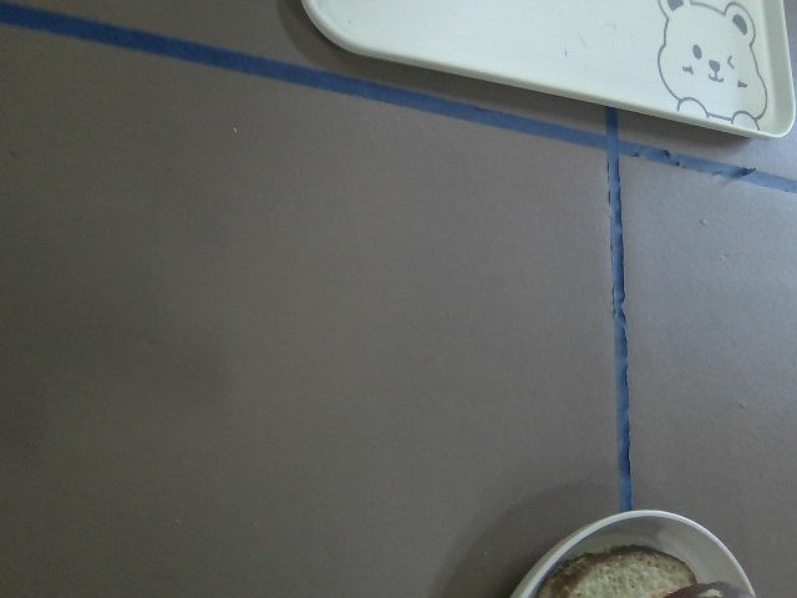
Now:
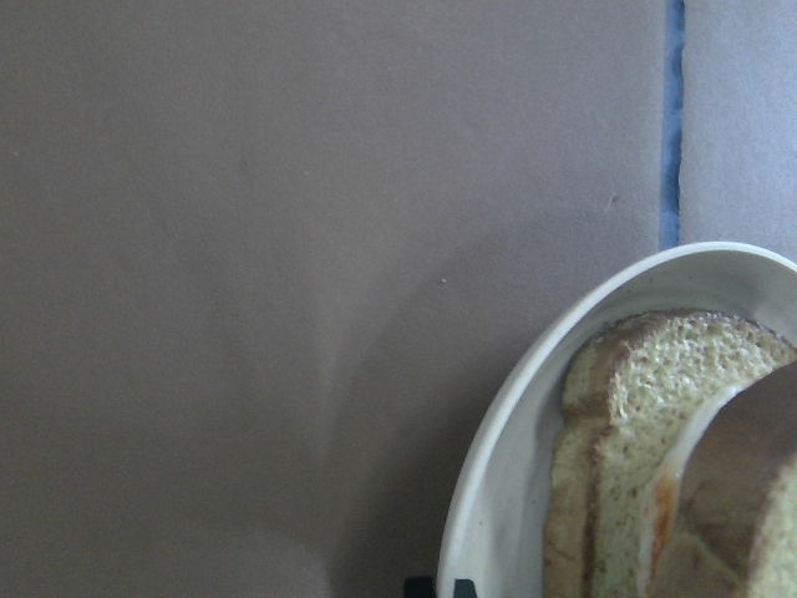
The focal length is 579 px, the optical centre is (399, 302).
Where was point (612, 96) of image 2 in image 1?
[584, 412]
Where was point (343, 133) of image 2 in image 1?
[428, 476]
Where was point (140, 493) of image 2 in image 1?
out of view
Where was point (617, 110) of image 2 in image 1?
[588, 420]
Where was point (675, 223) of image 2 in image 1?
[628, 485]
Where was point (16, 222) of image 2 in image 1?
[262, 567]
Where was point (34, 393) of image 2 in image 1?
out of view
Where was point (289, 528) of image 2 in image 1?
out of view
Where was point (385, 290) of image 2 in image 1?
[455, 568]
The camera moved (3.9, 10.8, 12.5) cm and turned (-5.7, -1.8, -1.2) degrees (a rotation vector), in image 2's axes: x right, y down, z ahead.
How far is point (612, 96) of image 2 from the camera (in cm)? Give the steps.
Match in image 1: (584, 412)
Lens distortion: small
Without the rotation = (584, 412) rotated by (5.7, 1.8, 1.2) degrees = (600, 358)
Disparity in y = 358 - 96 = 262 px
Pixels from centre = 358 - 302 = 56 px
Depth = (focal length × move down - pixels from centre × move ahead) / disparity = (579 × 10.8 - 56 × 12.5) / 262 = (6253.2 - 700) / 262 = 5553.2 / 262 = 21.2 cm
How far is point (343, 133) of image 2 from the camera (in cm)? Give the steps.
Match in image 1: (428, 476)
Lens distortion: small
Without the rotation = (428, 476) rotated by (5.7, 1.8, 1.2) degrees = (442, 416)
Disparity in y = 416 - 133 = 283 px
Pixels from centre = 416 - 302 = 114 px
Depth = (focal length × move down - pixels from centre × move ahead) / disparity = (579 × 10.8 - 114 × 12.5) / 283 = (6253.2 - 1425) / 283 = 4828.2 / 283 = 17.1 cm
